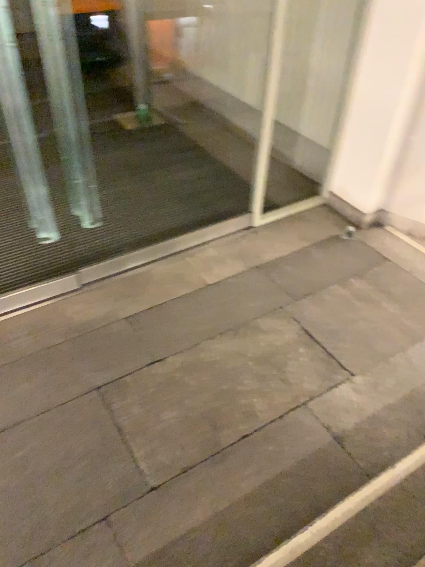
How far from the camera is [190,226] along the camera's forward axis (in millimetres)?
3236

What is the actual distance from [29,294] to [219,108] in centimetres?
282

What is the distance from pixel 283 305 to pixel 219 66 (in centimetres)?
269

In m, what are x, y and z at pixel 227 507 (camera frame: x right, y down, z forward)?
(0.06, 0.87, 1.77)

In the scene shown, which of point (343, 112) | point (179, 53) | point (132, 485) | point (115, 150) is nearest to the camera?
point (132, 485)

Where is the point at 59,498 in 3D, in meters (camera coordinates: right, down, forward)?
(-0.58, 0.84, 1.78)

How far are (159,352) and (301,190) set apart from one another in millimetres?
1943

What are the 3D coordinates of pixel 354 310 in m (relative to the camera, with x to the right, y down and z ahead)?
(0.81, 0.18, 2.64)

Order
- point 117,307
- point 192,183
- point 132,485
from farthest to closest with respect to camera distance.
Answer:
point 192,183 > point 117,307 > point 132,485

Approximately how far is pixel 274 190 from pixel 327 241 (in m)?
0.71

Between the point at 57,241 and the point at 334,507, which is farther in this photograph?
the point at 57,241

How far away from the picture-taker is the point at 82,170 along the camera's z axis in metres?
2.33

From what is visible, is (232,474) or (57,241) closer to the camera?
(232,474)

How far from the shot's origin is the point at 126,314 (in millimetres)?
2553

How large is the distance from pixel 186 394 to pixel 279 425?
0.44 m

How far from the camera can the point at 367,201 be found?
3.25 meters

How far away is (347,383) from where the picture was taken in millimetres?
2246

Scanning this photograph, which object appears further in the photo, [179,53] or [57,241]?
[179,53]

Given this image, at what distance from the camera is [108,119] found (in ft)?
15.0

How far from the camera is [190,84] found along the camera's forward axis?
188 inches

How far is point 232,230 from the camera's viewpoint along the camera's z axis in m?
3.19

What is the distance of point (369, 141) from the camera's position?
9.89ft

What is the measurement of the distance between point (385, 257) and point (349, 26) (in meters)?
1.52
